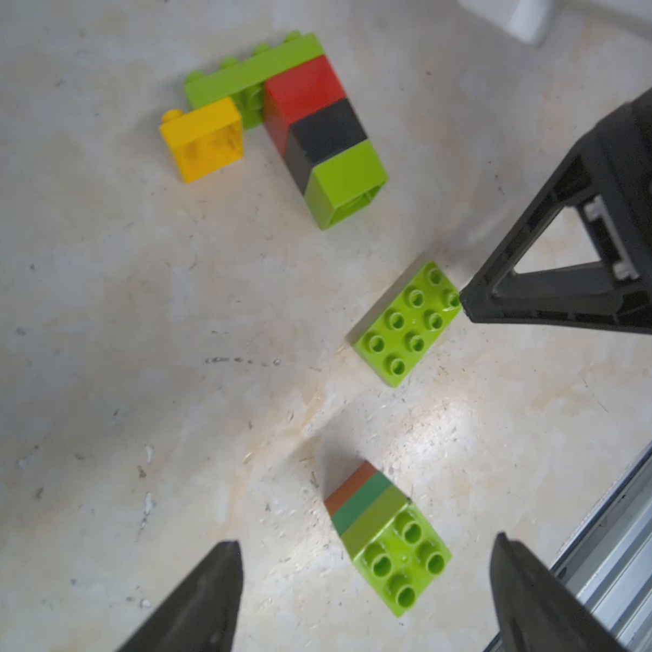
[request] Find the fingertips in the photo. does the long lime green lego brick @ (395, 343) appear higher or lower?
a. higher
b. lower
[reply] a. higher
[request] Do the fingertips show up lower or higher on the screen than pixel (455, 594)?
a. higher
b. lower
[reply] a. higher
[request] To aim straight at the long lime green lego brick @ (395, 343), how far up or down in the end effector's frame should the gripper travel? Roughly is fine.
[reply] 2 mm up
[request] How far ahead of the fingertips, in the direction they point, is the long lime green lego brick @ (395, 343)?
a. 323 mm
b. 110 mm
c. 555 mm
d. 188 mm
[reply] b. 110 mm
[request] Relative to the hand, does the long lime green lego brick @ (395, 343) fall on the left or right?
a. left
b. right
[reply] b. right
